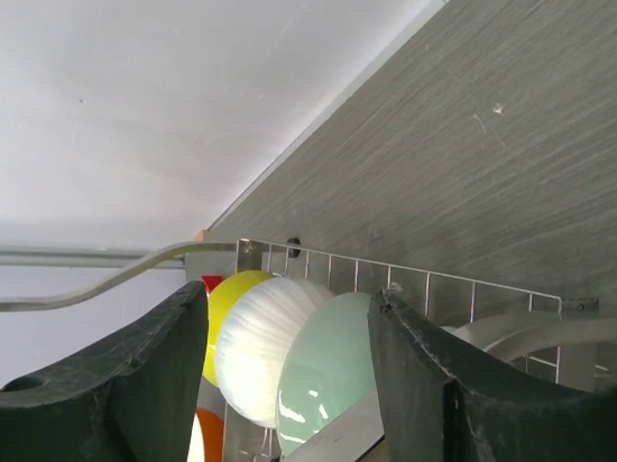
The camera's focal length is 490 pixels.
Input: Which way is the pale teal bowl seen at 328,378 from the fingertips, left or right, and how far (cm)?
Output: 2.0 centimetres to the right
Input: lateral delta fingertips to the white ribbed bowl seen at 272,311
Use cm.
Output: 1.4 centimetres to the left
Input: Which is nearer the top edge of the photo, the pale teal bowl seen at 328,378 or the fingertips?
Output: the fingertips
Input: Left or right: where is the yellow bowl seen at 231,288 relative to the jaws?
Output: left
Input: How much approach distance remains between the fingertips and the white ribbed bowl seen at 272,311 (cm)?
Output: 9.8 centimetres
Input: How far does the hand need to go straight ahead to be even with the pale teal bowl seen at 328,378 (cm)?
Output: 2.8 centimetres
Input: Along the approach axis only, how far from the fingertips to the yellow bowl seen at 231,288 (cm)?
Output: 13.9 centimetres
